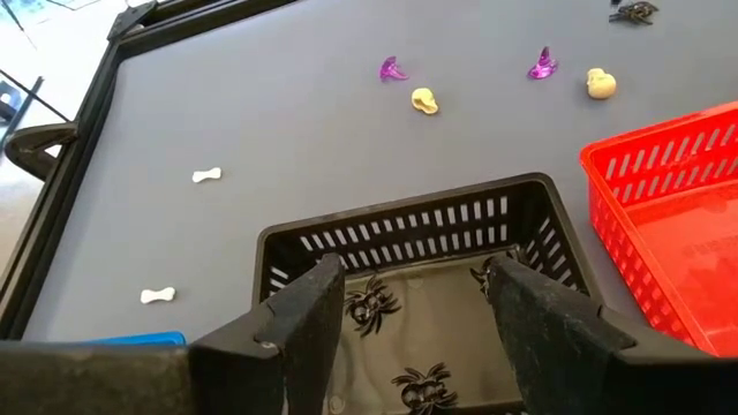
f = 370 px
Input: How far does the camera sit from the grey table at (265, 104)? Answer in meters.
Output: The camera is 0.350 m from the grey table at (265, 104).
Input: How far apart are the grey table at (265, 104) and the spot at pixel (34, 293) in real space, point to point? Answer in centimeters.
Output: Around 24.5 cm, point to point.
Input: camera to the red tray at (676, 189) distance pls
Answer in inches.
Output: Looks like 8.2 in.
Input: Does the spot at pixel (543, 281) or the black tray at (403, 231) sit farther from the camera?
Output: The farther one is the black tray at (403, 231).
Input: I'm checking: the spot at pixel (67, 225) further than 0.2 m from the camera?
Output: yes
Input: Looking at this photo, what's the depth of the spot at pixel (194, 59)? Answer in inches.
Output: 16.5 in, roughly.
